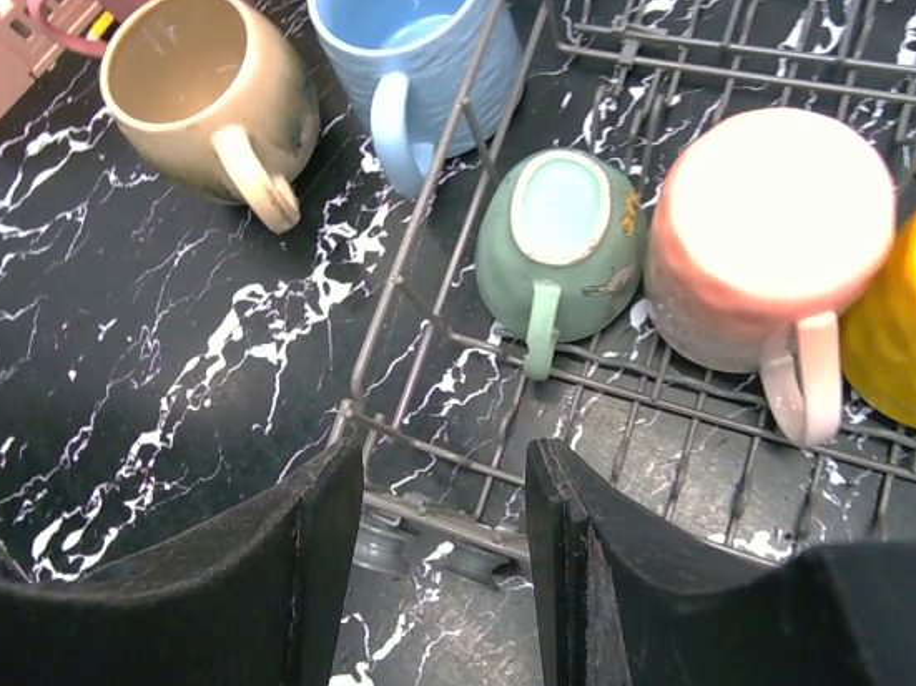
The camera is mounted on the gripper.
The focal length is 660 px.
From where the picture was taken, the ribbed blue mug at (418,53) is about 30.2 centimetres away.
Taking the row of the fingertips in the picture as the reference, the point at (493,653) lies below it.
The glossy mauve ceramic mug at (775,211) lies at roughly 22.8 centimetres from the camera.
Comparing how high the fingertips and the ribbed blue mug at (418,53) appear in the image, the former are lower.
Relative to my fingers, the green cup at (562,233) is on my right.
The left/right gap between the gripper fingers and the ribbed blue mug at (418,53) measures 1.7 centimetres left.
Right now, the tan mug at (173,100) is 31.8 centimetres from the gripper tips.
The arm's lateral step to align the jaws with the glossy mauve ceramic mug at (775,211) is 11.4 centimetres right.
